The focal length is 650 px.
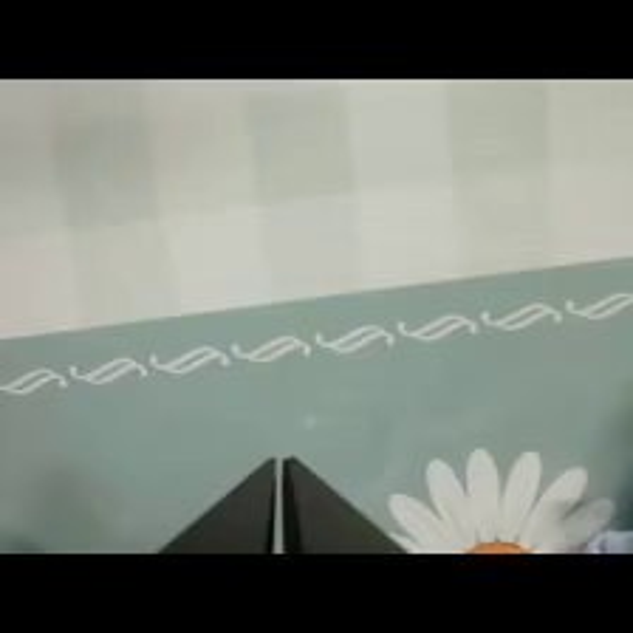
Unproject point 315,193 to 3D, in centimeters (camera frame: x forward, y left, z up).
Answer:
(27.1, -1.7, 6.6)

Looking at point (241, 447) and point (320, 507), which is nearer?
point (320, 507)

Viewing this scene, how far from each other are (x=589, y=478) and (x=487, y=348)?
7.6 centimetres

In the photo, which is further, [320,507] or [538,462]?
[538,462]

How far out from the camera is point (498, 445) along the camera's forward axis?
289 millimetres

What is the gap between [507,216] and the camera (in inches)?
10.68

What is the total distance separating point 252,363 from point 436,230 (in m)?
0.096

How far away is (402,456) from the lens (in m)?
0.291

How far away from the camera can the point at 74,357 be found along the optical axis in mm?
282

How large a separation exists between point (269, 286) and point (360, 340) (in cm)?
4.6

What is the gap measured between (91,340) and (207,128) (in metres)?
0.102

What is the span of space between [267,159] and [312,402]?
106mm

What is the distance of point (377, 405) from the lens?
287 millimetres

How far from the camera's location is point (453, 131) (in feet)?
0.869

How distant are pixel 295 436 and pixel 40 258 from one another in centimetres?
13.4

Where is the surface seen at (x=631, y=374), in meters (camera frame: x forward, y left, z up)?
(0.282, -0.155, -0.010)

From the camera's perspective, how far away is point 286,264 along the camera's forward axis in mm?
276

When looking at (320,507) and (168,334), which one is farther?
(168,334)

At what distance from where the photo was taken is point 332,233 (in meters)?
0.274

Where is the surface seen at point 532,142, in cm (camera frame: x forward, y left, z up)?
(26.6, -10.5, 8.6)

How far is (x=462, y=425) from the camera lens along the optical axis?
288mm
